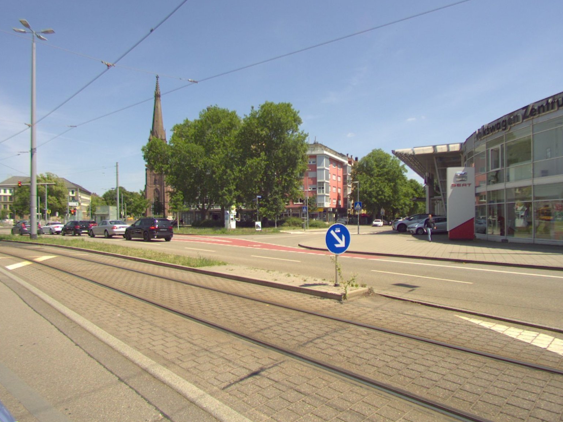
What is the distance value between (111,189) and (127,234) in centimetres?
3371

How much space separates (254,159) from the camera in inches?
1944

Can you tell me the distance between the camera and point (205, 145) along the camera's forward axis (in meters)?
64.5

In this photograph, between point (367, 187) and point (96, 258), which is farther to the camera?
point (367, 187)

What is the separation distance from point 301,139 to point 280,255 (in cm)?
3919

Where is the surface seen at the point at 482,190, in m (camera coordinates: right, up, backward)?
(13.32, 1.30, -24.65)

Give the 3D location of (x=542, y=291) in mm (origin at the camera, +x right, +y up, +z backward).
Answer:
(5123, -1534, -7310)

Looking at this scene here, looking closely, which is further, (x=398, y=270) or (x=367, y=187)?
(x=367, y=187)

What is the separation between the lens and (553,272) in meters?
10.8

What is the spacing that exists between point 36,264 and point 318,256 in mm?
10857

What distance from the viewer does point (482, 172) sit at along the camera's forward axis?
2577 centimetres

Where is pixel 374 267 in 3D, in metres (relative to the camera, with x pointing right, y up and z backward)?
(3.03, -1.79, -11.95)

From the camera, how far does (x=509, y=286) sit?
815 centimetres

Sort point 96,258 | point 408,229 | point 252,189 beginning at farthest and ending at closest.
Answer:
point 252,189 > point 408,229 > point 96,258

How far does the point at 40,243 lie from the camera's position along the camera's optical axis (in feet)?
71.2

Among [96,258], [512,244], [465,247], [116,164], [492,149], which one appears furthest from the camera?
[116,164]

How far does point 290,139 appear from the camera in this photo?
54.0 metres

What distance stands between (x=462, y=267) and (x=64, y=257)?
1493 cm

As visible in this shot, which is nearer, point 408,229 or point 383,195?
point 408,229

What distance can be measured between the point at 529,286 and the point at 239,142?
154ft

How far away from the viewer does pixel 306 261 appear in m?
13.7

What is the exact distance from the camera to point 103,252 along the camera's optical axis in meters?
15.5

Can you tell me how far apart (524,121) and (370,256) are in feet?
37.8
